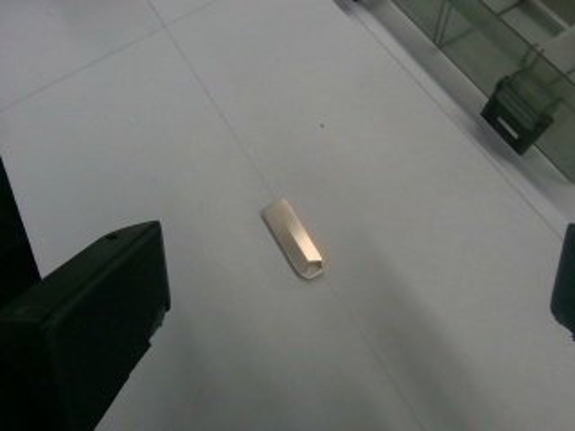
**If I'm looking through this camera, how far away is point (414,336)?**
15.1 centimeters.

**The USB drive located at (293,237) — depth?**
17.2 centimeters.

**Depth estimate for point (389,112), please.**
18.8 centimeters.

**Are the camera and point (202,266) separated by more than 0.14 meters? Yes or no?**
Yes.

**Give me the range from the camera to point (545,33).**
18.8 centimeters.

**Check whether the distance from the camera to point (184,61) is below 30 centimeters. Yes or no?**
Yes.

